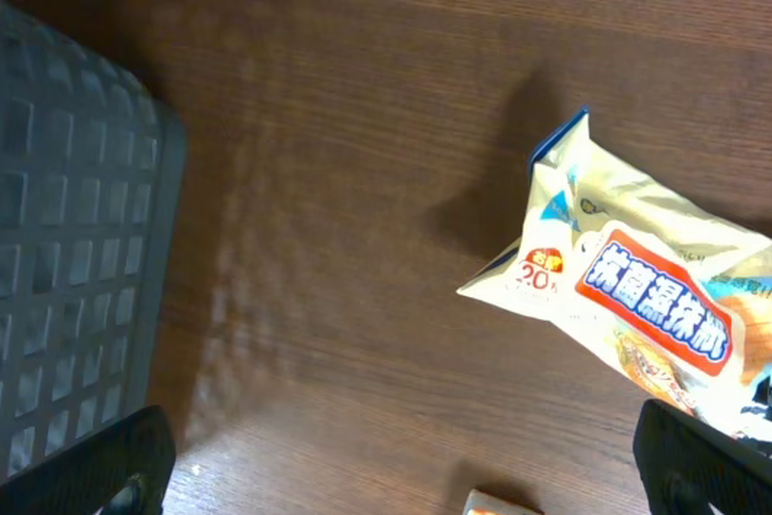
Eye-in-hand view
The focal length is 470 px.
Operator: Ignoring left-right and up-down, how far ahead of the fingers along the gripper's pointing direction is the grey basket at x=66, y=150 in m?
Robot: 0.18 meters
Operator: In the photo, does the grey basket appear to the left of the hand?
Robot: yes
